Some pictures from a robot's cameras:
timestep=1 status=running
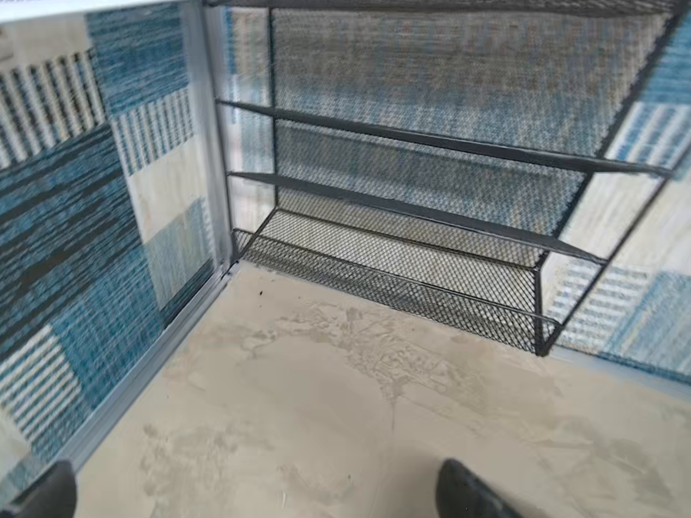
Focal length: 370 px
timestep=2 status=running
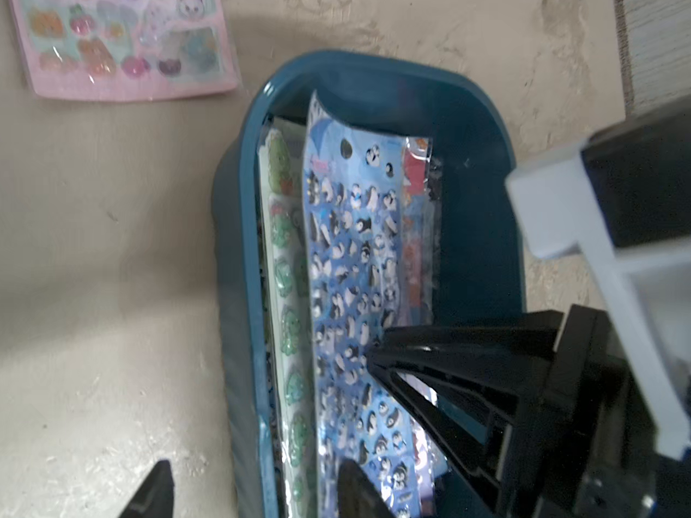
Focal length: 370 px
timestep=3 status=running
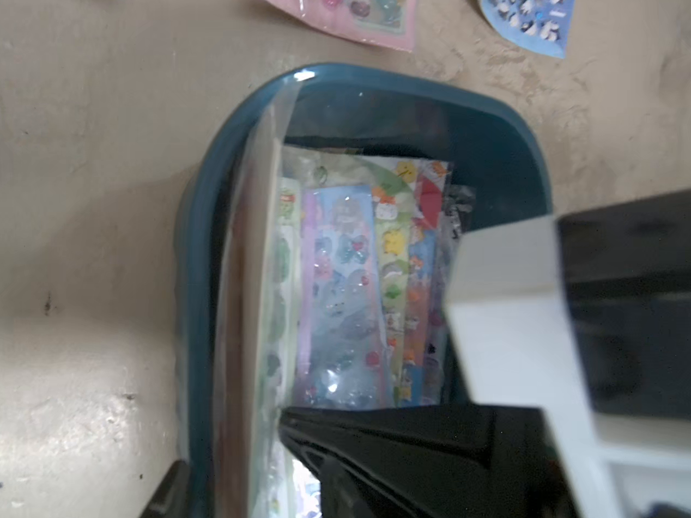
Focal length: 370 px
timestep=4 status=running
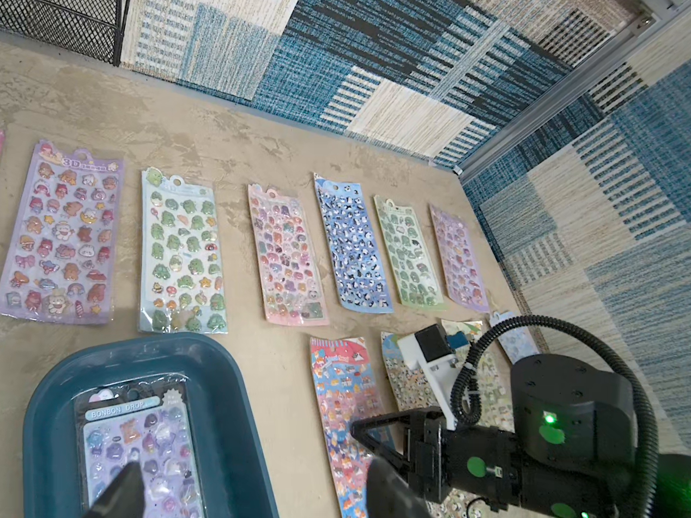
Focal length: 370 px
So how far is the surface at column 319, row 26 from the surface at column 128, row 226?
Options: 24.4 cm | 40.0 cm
40.0 cm
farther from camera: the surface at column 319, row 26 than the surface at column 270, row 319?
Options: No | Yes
Yes
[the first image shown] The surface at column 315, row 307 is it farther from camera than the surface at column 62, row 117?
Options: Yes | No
Yes
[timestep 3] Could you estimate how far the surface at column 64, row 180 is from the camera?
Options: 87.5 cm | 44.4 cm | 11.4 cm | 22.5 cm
11.4 cm
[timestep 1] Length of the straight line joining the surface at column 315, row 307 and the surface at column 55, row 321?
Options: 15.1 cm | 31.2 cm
31.2 cm
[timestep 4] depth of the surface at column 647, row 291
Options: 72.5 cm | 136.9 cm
72.5 cm
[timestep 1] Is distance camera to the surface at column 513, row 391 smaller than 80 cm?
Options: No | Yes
Yes
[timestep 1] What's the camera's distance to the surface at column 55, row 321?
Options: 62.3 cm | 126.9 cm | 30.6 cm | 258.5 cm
30.6 cm
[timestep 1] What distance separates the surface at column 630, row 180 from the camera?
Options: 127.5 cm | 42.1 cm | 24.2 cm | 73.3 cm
42.1 cm
